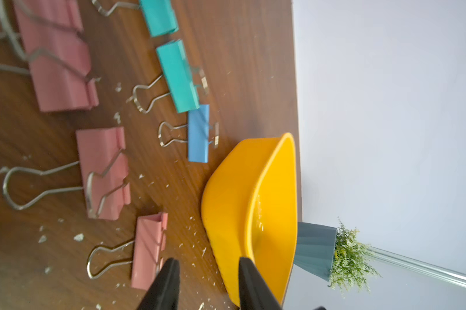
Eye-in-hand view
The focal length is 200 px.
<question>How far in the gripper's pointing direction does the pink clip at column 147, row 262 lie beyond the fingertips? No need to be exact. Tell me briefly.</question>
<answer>About 4 cm.</answer>
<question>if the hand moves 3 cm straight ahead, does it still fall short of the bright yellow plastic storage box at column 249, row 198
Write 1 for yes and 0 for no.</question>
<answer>1</answer>
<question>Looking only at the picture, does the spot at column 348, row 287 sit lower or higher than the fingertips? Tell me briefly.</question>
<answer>The spot at column 348, row 287 is lower in the picture.</answer>
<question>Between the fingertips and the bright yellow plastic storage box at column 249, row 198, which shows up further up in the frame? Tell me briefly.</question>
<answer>The bright yellow plastic storage box at column 249, row 198 is further up in the frame.</answer>
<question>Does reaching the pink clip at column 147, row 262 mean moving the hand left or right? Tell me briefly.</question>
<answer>Should be left.</answer>
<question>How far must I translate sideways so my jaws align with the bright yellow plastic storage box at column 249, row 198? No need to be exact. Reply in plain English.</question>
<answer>Roughly 4 cm right for the bright yellow plastic storage box at column 249, row 198.</answer>
